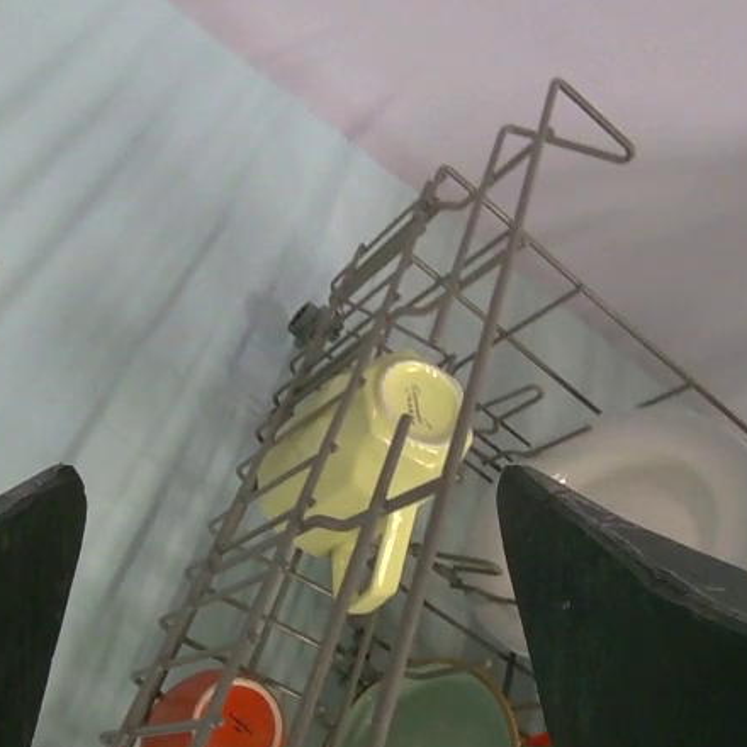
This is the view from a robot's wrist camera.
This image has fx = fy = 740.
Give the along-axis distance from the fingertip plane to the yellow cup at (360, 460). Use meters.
0.100 meters more.
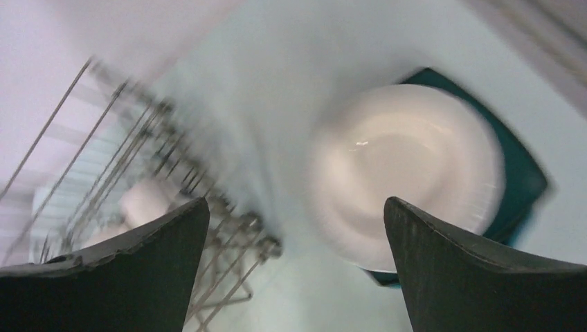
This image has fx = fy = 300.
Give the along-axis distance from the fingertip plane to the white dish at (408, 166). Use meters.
0.110 meters more.
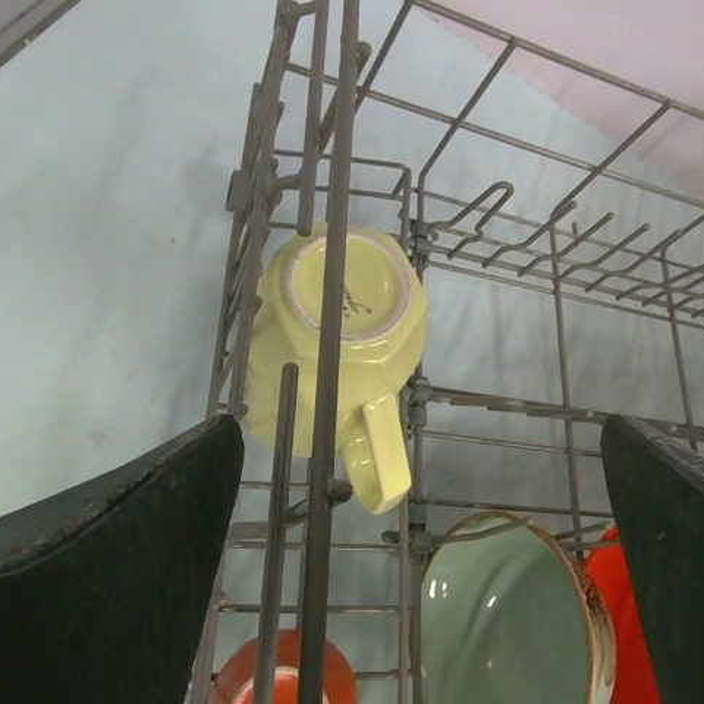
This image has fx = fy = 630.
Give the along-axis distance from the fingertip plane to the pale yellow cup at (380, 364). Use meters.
0.062 meters more.
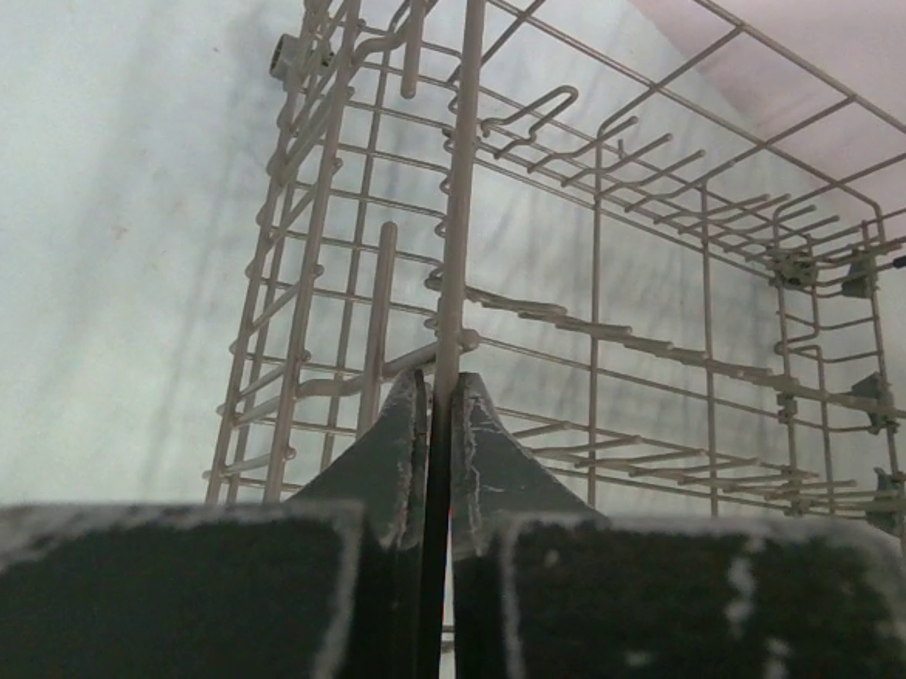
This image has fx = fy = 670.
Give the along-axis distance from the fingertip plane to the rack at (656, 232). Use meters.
0.296 meters more.
